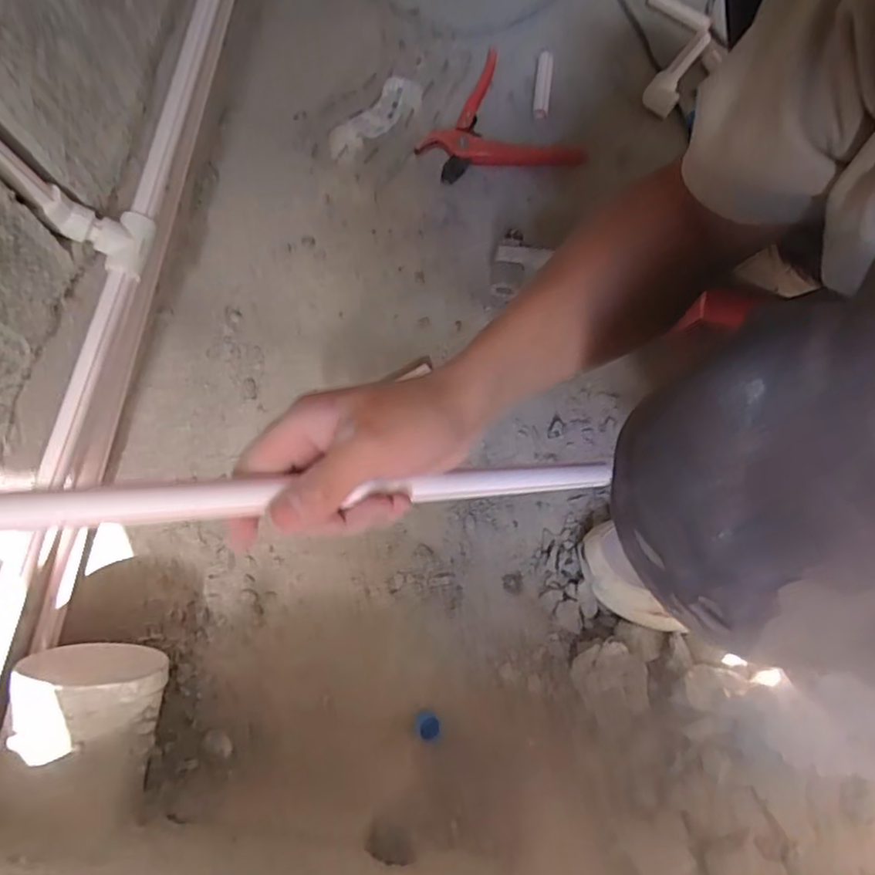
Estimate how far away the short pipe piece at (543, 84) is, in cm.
78.2
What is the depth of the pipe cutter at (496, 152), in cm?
78.2
